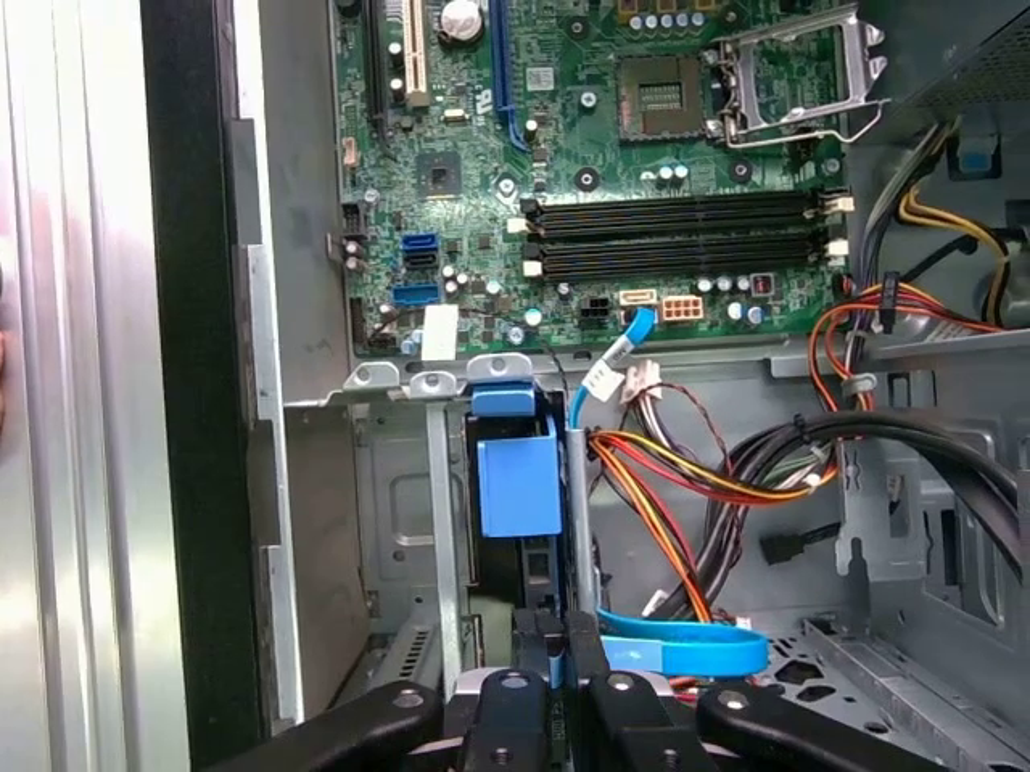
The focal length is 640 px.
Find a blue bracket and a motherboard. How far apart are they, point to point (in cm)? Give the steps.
Blue bracket: pixel (520, 486), depth: about 16.9 cm
Motherboard: pixel (544, 180), depth: about 30.9 cm
Gap across the image: about 12.9 cm
Depth gap = 30.9 - 16.9 = 14.0 cm
Distance = sqrt(gap across the image^2 + depth gap^2) = sqrt(12.9^2 + 14.0^2) = 19.0 cm
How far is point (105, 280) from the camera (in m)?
0.331
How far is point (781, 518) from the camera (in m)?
0.323
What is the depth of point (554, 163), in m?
0.309
